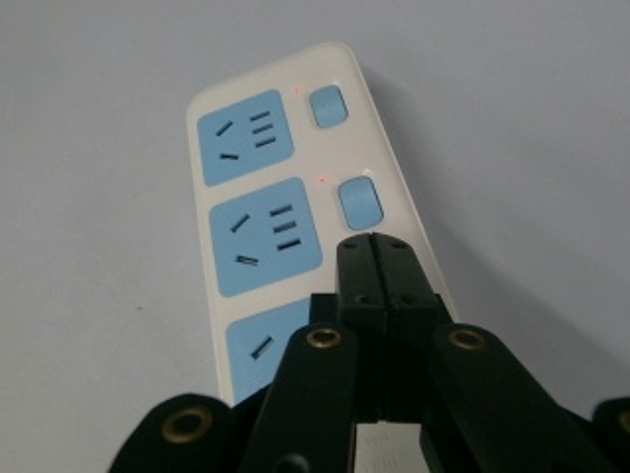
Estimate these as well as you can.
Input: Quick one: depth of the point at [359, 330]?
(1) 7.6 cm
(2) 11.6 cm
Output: 1
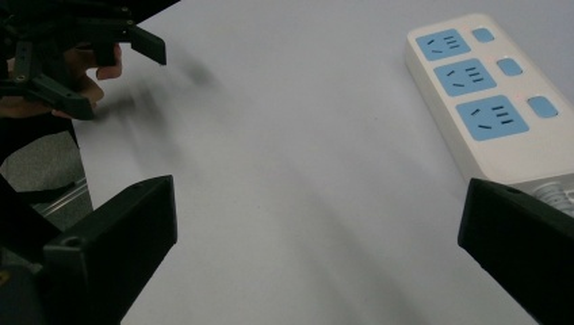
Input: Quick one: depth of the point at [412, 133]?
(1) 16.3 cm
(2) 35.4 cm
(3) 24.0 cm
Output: 3
